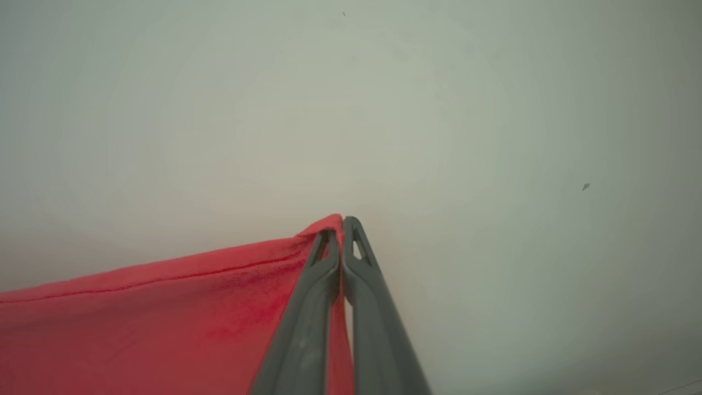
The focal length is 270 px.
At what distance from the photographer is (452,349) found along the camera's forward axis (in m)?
0.274

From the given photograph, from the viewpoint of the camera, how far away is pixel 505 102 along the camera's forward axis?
0.175 meters

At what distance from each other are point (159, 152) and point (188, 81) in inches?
2.18

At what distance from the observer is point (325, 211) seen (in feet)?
0.682

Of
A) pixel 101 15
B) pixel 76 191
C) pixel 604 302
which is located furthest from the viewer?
pixel 604 302

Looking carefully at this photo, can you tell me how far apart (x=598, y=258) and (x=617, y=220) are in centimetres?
3.6

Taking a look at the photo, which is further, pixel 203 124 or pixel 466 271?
pixel 466 271

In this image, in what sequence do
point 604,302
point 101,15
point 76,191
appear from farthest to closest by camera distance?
point 604,302 → point 76,191 → point 101,15

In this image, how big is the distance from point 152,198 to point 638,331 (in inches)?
18.90

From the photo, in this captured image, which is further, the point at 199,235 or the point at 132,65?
the point at 199,235

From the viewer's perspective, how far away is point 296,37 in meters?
0.160

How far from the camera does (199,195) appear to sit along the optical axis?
203 millimetres

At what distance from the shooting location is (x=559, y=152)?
18.8 centimetres

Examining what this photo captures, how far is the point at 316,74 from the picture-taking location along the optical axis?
16.9 cm

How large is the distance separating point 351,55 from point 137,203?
0.193 meters

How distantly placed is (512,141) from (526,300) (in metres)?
0.153

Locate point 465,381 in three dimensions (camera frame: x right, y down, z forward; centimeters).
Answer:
(12.9, 18.3, 29.7)

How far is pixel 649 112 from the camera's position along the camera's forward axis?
0.175m

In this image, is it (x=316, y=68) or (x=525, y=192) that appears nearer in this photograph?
(x=316, y=68)

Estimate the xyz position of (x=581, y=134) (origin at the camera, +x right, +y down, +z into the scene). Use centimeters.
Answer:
(16.2, -5.9, 18.3)

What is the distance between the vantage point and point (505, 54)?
165 mm

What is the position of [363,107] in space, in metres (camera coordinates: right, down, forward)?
(0.009, -0.073, 0.177)

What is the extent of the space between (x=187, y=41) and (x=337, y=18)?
0.305 feet
